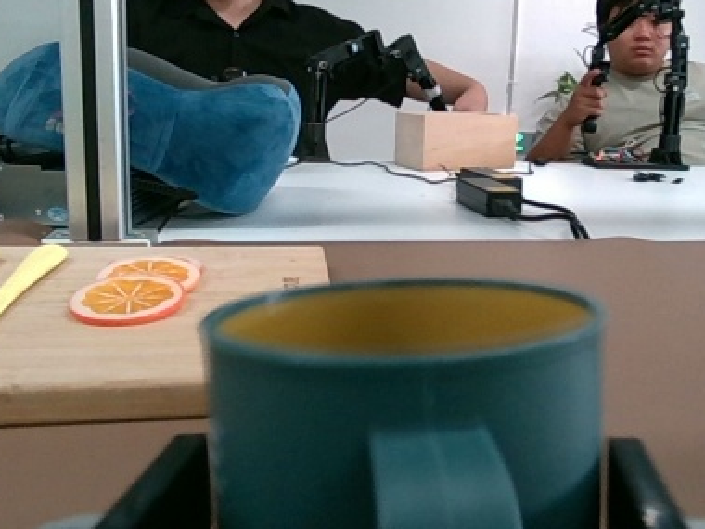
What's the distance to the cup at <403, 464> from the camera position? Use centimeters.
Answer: 10.5
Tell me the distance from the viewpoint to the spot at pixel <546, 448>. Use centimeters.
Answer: 11.6
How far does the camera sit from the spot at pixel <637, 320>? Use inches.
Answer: 17.6
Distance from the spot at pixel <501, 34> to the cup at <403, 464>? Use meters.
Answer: 3.202
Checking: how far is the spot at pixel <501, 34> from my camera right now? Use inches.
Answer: 120.5
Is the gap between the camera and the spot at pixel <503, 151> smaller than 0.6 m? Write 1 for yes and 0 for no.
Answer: 0
